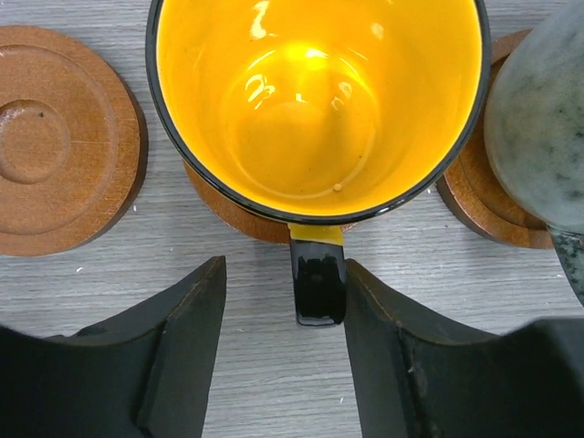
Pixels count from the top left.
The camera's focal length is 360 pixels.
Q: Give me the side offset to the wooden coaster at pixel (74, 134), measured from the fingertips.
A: left: 10.0 centimetres
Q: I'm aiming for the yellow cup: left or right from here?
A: right
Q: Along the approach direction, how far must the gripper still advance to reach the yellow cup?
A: 6.5 centimetres
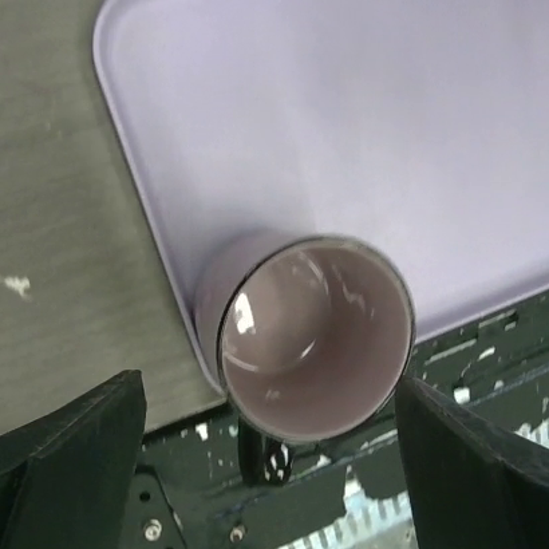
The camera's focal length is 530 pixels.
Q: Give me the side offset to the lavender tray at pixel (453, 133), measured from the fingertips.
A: right: 10.6 centimetres
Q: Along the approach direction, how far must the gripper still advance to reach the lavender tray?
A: 20.1 centimetres
